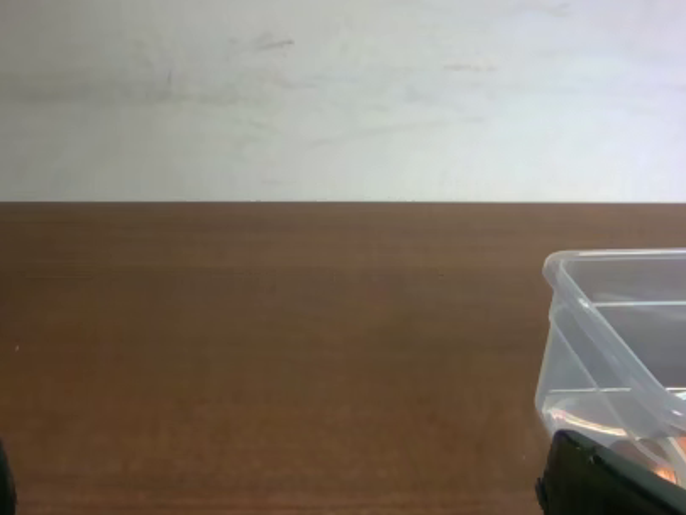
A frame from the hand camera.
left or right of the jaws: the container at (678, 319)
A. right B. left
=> A
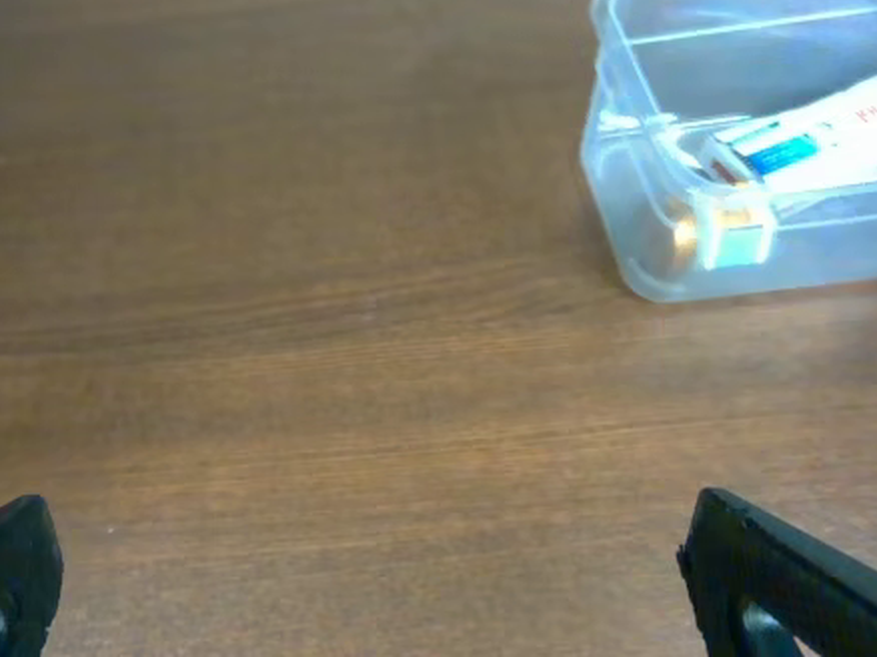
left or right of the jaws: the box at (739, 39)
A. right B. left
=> A
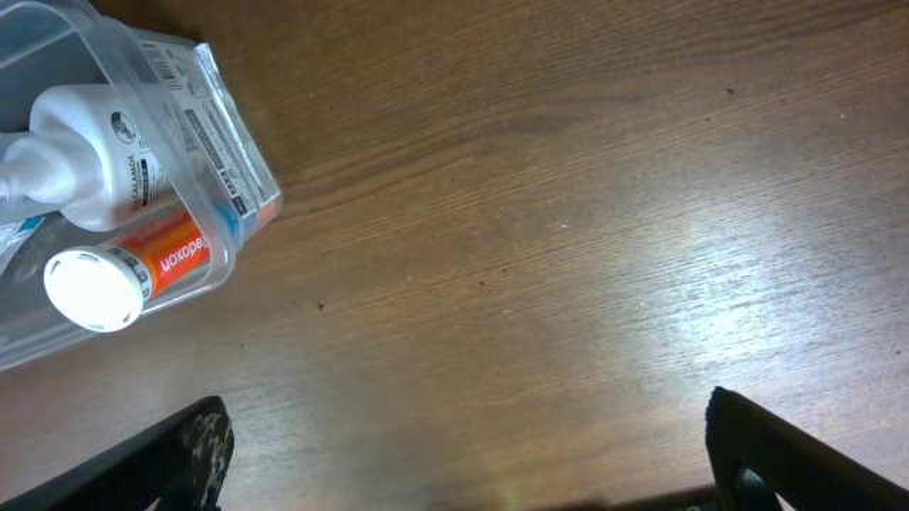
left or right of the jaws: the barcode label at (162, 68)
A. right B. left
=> B
